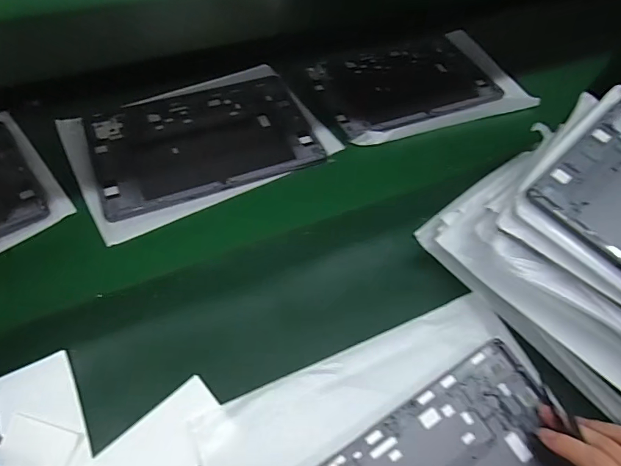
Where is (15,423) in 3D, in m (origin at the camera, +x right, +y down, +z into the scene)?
(-0.226, 0.146, 0.314)

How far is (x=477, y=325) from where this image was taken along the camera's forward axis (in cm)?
38.3

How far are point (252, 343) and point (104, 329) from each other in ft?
0.452

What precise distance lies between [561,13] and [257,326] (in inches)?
30.35

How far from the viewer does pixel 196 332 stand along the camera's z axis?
39.6 cm

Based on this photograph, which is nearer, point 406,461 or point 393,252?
point 406,461

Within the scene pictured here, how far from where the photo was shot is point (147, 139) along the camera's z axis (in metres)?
0.490

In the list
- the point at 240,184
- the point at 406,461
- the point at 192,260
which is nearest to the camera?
the point at 406,461

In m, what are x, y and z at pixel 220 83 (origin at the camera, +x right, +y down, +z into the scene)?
(-0.123, -0.204, 0.558)

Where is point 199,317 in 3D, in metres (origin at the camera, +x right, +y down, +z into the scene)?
(-0.109, 0.082, 0.399)

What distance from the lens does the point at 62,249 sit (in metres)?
0.399

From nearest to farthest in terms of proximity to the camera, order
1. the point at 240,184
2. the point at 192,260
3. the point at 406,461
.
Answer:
1. the point at 406,461
2. the point at 192,260
3. the point at 240,184

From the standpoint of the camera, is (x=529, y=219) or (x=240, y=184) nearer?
(x=529, y=219)

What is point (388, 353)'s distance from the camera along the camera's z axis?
14.18 inches

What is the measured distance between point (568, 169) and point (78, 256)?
459 millimetres

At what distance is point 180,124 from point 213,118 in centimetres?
4.2

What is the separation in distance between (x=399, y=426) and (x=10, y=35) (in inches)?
29.04

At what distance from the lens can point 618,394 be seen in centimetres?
33.8

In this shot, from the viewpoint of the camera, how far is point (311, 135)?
51.0 cm

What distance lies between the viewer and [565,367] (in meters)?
0.367

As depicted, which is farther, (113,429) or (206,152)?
(206,152)

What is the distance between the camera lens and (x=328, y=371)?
34.8 cm

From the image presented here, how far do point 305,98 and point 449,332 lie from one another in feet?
1.135
